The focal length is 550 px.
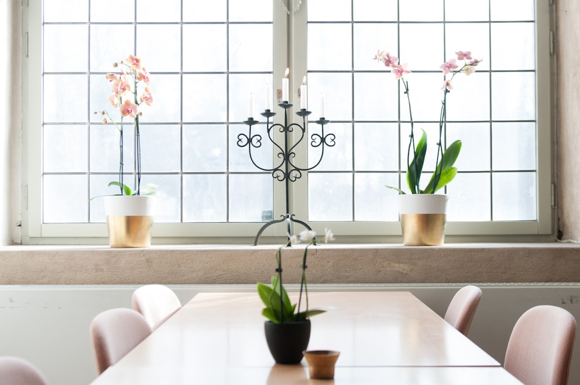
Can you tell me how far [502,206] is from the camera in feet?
10.6

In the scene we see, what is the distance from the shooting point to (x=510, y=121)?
323 centimetres

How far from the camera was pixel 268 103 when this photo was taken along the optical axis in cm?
286

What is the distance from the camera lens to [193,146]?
10.7 feet

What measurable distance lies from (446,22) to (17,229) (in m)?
2.79

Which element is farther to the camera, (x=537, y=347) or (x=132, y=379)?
(x=537, y=347)

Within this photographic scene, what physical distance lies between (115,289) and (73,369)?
1.43 feet

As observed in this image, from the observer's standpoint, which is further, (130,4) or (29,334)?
(130,4)

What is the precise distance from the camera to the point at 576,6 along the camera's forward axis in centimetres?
302

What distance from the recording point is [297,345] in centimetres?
144

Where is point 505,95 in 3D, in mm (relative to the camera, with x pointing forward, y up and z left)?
(3254, 571, -1266)

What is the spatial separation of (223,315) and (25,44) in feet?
7.14

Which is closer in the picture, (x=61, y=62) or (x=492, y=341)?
(x=492, y=341)

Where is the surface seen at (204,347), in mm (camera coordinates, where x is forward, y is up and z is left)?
(1622, -453, 251)

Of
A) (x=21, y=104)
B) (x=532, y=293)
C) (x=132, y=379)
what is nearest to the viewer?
(x=132, y=379)

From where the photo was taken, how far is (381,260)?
9.23ft

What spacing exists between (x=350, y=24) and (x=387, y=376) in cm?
243

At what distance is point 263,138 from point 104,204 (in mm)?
957

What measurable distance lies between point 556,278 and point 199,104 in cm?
216

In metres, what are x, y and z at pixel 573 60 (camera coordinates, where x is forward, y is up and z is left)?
(3.07, 0.73, -1.57)

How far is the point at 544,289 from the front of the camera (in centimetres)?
274

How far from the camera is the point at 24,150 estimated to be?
3.23 meters

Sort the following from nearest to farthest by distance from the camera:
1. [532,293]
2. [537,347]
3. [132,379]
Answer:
[132,379] < [537,347] < [532,293]
